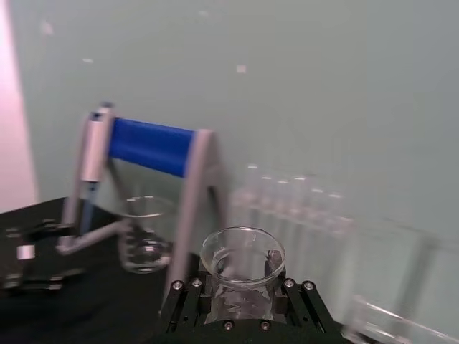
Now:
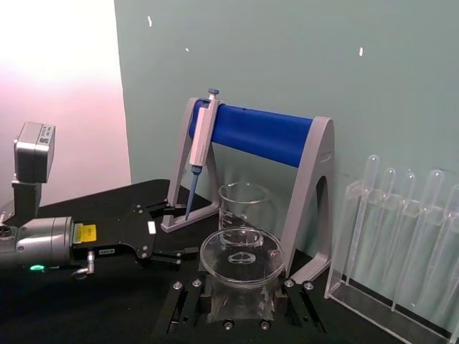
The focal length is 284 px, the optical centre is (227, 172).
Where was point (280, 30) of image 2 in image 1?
[173, 45]
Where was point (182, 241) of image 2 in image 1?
[82, 261]
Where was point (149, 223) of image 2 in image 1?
[21, 247]
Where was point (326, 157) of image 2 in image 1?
[213, 167]
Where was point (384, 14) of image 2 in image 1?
[255, 36]
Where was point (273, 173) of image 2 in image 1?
[177, 185]
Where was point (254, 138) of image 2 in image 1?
[147, 151]
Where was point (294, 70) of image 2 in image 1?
[187, 84]
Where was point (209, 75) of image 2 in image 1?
[111, 87]
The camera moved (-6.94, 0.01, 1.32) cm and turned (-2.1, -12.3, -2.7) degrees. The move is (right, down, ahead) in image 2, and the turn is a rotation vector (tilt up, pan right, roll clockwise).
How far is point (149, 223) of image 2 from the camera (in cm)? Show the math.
Match in image 1: (21, 247)
Lens distortion: small
With the camera's turn undone = (21, 247) rotated by (2.1, 12.3, 2.7) degrees = (101, 221)
Disparity in x = 101 - 149 = -48 px
Pixels from centre = 101 - 227 = -126 px
Depth = (focal length * move right - pixels from centre * move ahead) / disparity = (284 * (-6.94) - (-126) * 1.32) / (-48) = (-1970.96 - (-166.32)) / (-48) = -1804.64 / (-48) = 37.6 cm
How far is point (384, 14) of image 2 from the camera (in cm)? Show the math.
Match in image 1: (255, 36)
Lens distortion: small
With the camera's turn undone = (255, 36) rotated by (2.1, 12.3, 2.7) degrees = (327, 19)
Disparity in x = 327 - 384 = -57 px
Pixels from centre = 327 - 227 = 100 px
Depth = (focal length * move right - pixels from centre * move ahead) / disparity = (284 * (-6.94) - 100 * 1.32) / (-57) = (-1970.96 - 132) / (-57) = -2102.96 / (-57) = 36.9 cm
